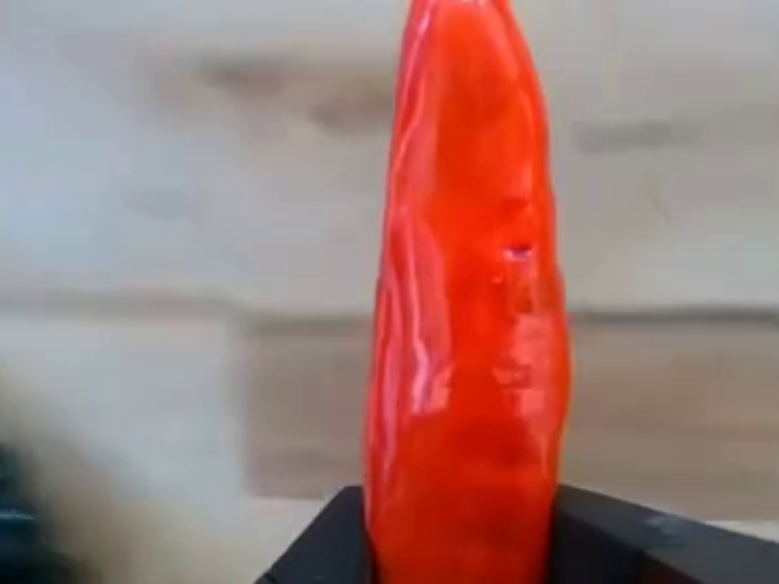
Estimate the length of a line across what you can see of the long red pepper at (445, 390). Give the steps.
Physical span ≈ 2.3 cm
Opposite edges: (370, 388), (567, 394)
Span in the image = √((567 − 370)² + (394 − 388)²) = 197 px
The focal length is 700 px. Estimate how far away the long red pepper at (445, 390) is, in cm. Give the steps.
Distance = focal length × physical span ÷ span in the image = 700 × 2.3 ÷ 197 = 8.2 cm
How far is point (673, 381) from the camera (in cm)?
14.2
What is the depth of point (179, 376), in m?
0.151
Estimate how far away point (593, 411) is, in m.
0.144
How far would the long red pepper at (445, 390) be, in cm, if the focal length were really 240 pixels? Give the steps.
Distance = focal length × physical span ÷ span in the image = 240 × 2.3 ÷ 197 = 2.8 cm
